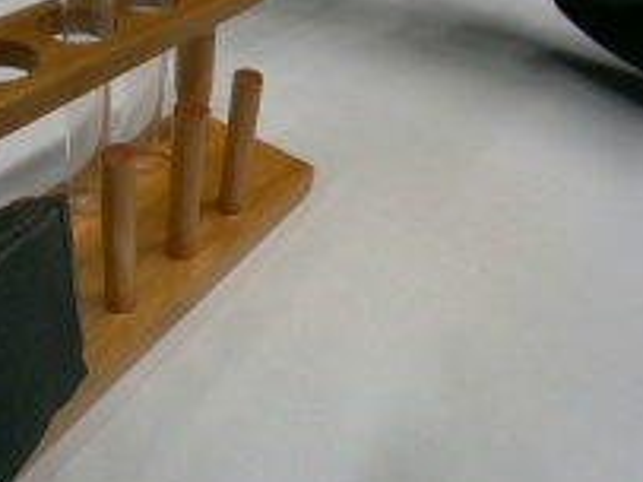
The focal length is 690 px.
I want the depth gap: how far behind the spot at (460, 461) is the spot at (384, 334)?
about 1.3 in
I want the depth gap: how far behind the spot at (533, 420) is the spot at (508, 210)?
about 3.2 in
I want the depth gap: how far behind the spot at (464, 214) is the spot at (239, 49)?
about 3.0 in
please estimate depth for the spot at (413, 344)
about 9.6 in
